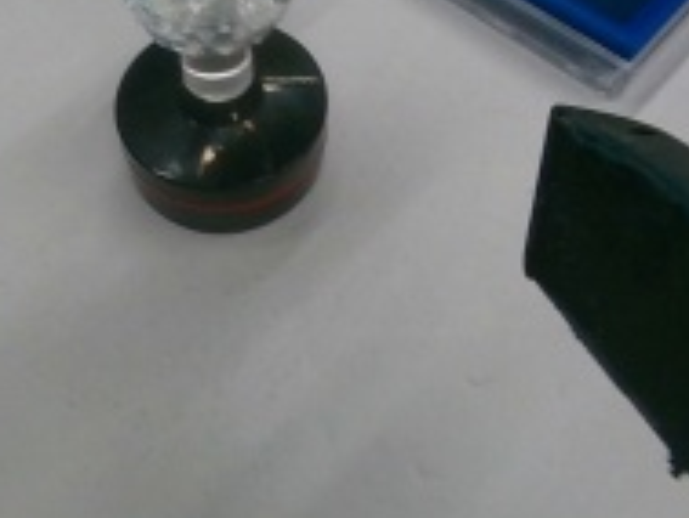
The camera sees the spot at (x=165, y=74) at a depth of 19 cm.
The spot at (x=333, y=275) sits 20 cm from the camera.
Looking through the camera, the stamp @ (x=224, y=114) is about 18 cm away.
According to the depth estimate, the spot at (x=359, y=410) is 18 cm from the camera.
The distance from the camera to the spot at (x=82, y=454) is 17 cm.
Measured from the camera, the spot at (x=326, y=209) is 21 cm away.
